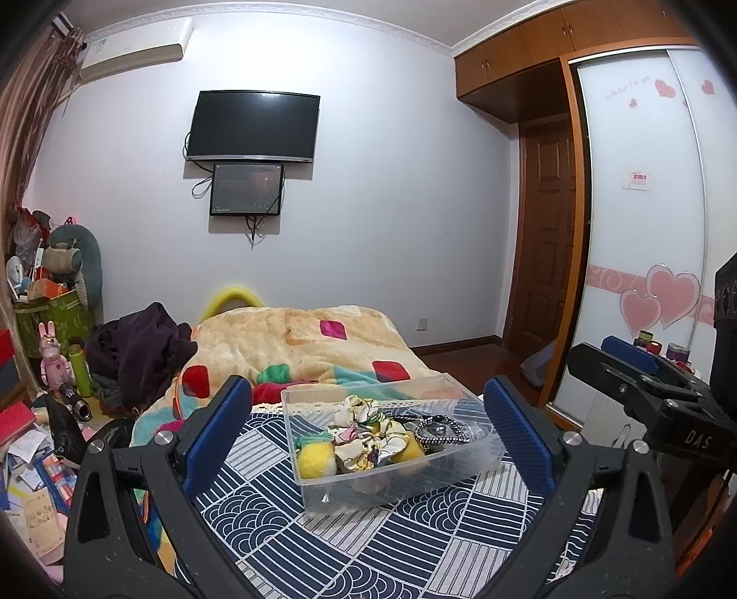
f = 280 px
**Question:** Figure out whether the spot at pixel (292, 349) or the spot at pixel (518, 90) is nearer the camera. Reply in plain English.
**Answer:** The spot at pixel (292, 349), it seems.

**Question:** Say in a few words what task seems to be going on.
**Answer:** Sorting or picking items from a bin

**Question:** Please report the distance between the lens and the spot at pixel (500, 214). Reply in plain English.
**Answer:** The depth is 2.13 m.

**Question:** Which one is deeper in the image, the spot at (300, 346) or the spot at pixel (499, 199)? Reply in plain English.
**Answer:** Looks like the spot at pixel (499, 199).

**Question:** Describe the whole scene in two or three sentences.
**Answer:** This is a bedroom with pale walls, two dark screens mounted on the wall and an air conditioner up in the corner. In front, a clear plastic bin of small items sits on a navy and white patterned cloth between two gripper jaws, with a colourful blanket on the bed behind it. Assorted belongings are piled on the left, and a white wardrobe with heart designs stands on the right.

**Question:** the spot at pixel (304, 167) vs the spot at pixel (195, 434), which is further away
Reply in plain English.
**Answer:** The spot at pixel (304, 167) is the more distant one.

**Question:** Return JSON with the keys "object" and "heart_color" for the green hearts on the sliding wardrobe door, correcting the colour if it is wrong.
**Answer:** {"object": "sliding wardrobe door", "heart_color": "pink, not green"}

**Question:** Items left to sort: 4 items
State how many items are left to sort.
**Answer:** 4 items

